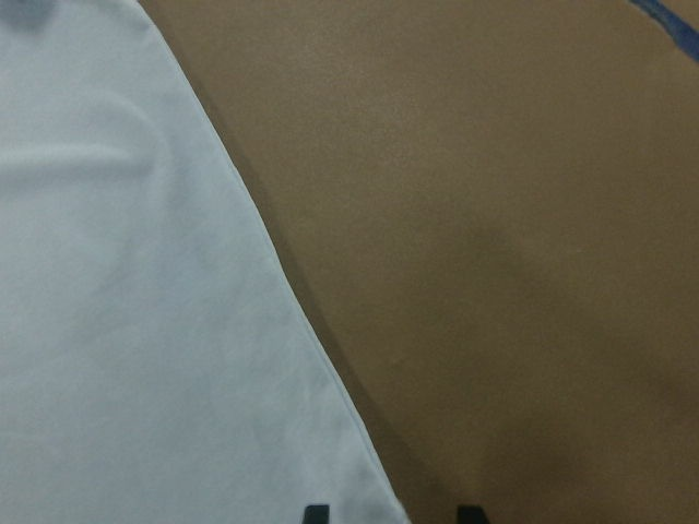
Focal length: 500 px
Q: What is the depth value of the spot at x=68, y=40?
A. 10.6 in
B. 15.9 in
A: A. 10.6 in
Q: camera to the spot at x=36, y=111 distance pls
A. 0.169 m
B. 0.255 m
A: B. 0.255 m
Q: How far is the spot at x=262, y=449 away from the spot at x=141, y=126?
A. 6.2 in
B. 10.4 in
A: A. 6.2 in
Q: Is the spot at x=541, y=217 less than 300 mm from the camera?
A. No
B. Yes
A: B. Yes
